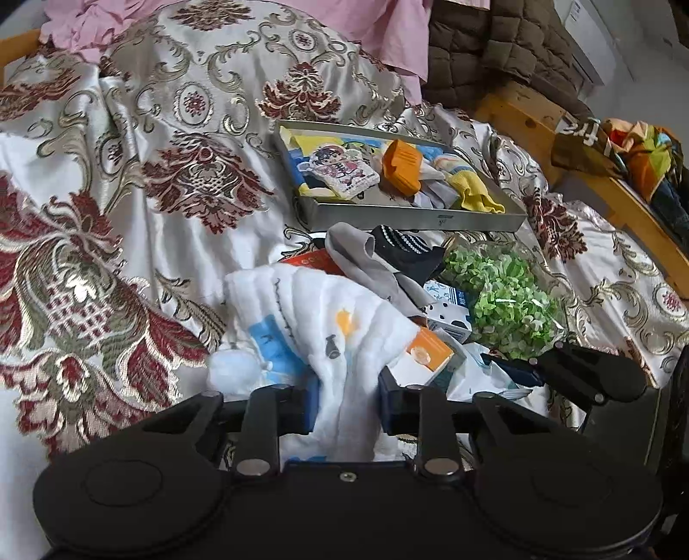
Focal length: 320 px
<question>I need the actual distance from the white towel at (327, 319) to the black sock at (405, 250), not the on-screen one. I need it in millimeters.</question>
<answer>It's about 102 millimeters.</answer>
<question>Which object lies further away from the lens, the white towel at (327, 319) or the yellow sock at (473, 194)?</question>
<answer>The yellow sock lies farther out.</answer>
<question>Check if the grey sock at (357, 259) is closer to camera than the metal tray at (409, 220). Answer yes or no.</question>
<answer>yes</answer>
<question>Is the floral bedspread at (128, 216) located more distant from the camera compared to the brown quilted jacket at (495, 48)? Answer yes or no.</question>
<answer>no</answer>
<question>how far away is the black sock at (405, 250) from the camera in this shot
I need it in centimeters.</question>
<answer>About 23.1 centimeters from the camera.</answer>
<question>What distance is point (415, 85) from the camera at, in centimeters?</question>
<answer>Approximately 68.5 centimeters.</answer>
